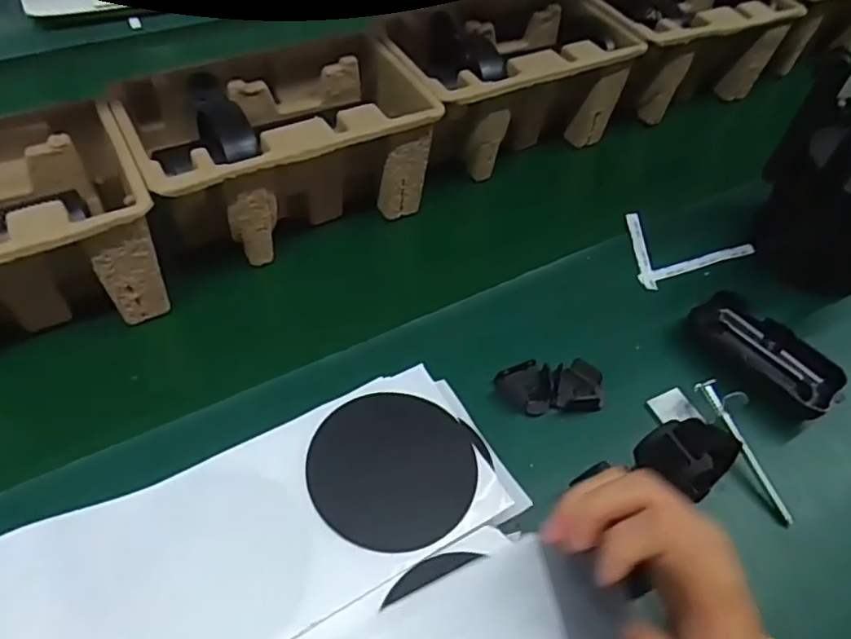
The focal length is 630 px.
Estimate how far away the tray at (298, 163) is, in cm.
51.6
